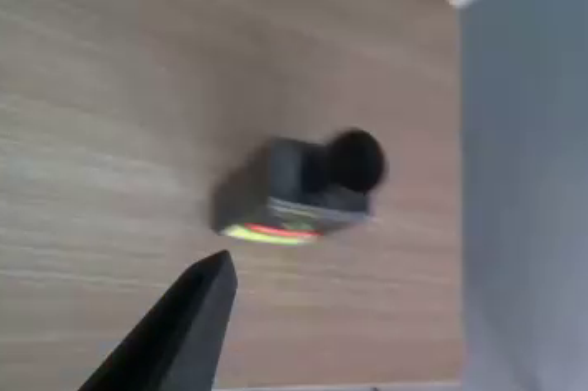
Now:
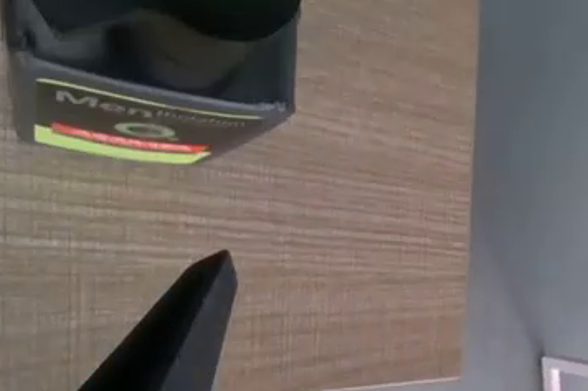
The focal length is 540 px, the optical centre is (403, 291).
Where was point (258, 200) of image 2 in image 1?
[332, 264]
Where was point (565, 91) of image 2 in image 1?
[545, 177]
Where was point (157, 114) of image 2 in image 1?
[308, 219]
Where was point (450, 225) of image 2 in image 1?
[448, 278]
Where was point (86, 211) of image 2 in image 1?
[243, 272]
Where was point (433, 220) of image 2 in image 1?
[438, 276]
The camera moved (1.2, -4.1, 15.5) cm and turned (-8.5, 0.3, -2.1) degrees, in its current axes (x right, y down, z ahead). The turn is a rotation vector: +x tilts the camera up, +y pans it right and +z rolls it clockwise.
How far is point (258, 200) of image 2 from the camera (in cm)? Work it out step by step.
Same point in image 1: (332, 264)
Lens distortion: small
With the camera's turn undone = (332, 264) rotated by (8.5, -0.3, 2.1) degrees = (330, 180)
Shift in x = 330 − 258 = 72 px
Pixels from centre = 330 − 403 = -73 px
Depth = (focal length × move right − pixels from centre × move ahead) ÷ shift = (540 × 1.2 − (-73) × 15.5) ÷ 72 = (648 − (-1131.5)) ÷ 72 = 1779.5 ÷ 72 = 24.7 cm
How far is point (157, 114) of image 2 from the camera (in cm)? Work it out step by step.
Same point in image 1: (308, 219)
Lens distortion: small
With the camera's turn undone = (308, 219) rotated by (8.5, -0.3, 2.1) degrees = (306, 131)
Shift in x = 306 − 157 = 149 px
Pixels from centre = 306 − 403 = -97 px
Depth = (focal length × move right − pixels from centre × move ahead) ÷ shift = (540 × 1.2 − (-97) × 15.5) ÷ 149 = (648 − (-1503.5)) ÷ 149 = 2151.5 ÷ 149 = 14.4 cm
